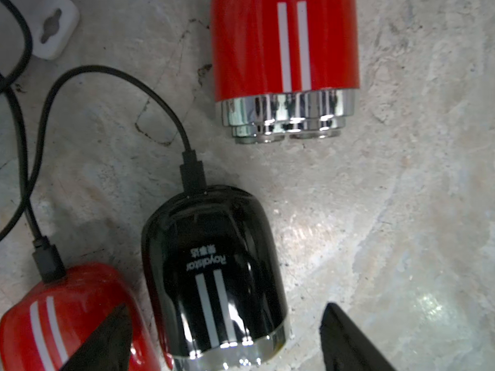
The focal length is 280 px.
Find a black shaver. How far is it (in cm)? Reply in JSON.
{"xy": [210, 258], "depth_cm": 10.2}
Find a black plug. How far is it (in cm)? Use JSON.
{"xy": [45, 255], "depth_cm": 11.6}
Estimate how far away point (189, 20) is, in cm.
12.6
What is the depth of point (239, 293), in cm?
10.2
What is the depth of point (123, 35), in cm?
12.5
